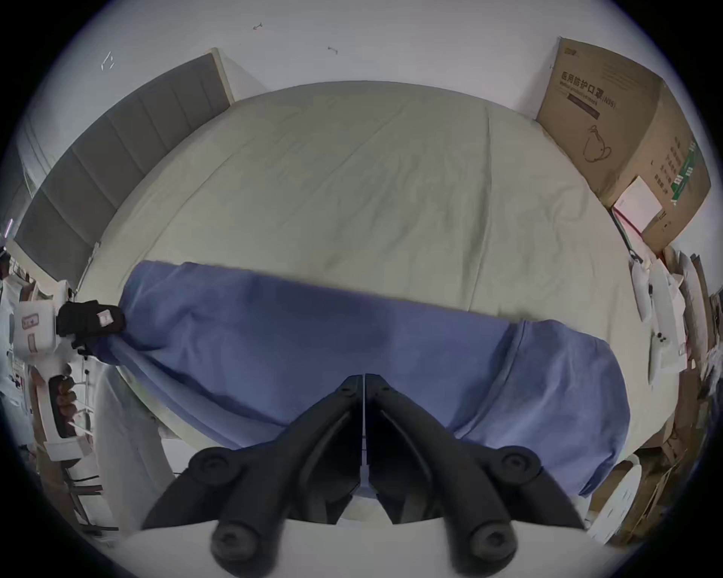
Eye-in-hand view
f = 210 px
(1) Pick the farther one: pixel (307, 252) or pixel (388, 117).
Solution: Pixel (388, 117).
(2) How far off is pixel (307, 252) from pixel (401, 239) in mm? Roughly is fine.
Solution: 102 mm.
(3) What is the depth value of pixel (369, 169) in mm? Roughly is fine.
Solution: 281 mm.
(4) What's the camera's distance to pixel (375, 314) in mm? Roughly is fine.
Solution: 184 mm.
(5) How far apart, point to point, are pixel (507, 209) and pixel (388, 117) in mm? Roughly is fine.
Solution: 340 mm.
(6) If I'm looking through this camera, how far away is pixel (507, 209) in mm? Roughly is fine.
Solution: 246 mm.
